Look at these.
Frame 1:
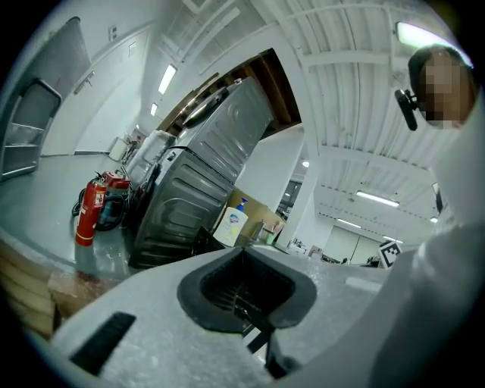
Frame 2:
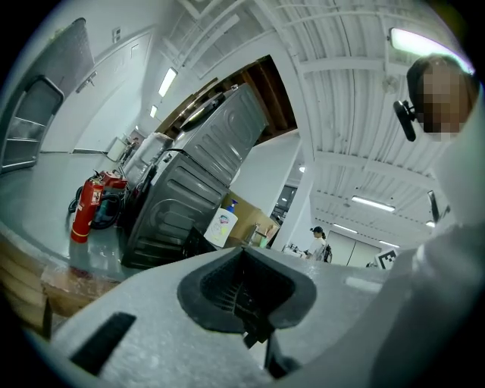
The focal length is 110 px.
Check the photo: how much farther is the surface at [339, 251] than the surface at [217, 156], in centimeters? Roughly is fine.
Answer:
284 centimeters.
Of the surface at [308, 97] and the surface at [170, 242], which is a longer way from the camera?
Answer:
The surface at [308, 97].
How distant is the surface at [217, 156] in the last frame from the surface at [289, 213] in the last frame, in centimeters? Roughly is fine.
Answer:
194 centimeters.
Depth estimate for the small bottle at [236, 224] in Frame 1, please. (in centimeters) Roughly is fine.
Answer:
44 centimeters.
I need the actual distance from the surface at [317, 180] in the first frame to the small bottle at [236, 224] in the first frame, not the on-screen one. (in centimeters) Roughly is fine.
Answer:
389 centimeters.
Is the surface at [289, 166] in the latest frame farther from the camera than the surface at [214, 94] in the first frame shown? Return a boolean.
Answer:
True
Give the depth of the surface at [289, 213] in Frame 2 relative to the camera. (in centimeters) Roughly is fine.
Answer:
220 centimeters.
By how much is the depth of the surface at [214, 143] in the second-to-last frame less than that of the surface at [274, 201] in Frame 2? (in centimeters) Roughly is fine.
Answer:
88 centimeters.
